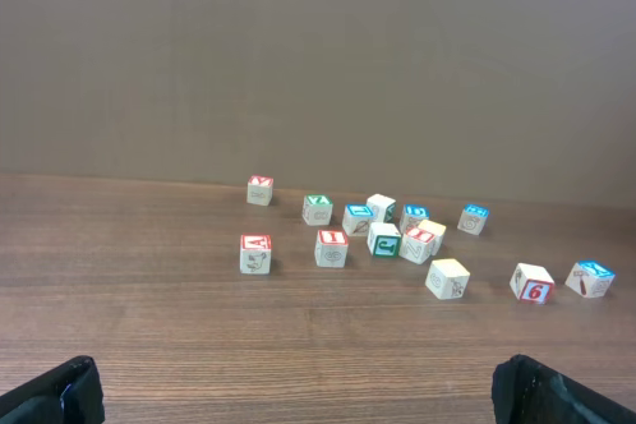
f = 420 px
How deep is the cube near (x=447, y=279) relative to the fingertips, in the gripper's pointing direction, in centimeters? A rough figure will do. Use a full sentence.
The forward distance from the fingertips along the gripper's axis to the cube near (x=447, y=279) is 29 centimeters.
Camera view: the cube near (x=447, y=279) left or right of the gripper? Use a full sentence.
With respect to the fingers, the cube near (x=447, y=279) is located on the right.
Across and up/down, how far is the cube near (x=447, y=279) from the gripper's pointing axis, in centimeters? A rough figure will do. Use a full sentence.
In the gripper's frame, pointing the fingers straight at the cube near (x=447, y=279) calls for a shift of 14 centimeters right and 16 centimeters down.
